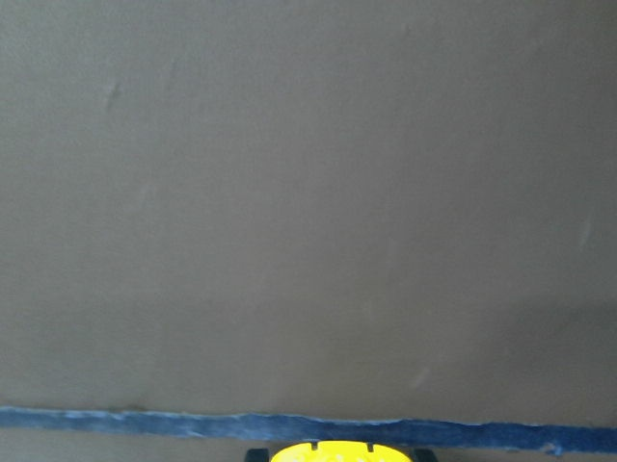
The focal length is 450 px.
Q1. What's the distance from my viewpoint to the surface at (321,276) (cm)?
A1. 14.6 cm

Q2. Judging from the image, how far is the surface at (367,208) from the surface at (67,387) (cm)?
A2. 11.8 cm

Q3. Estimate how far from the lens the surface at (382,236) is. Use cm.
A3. 14.4 cm

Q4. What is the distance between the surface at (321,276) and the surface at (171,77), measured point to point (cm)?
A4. 7.8 cm

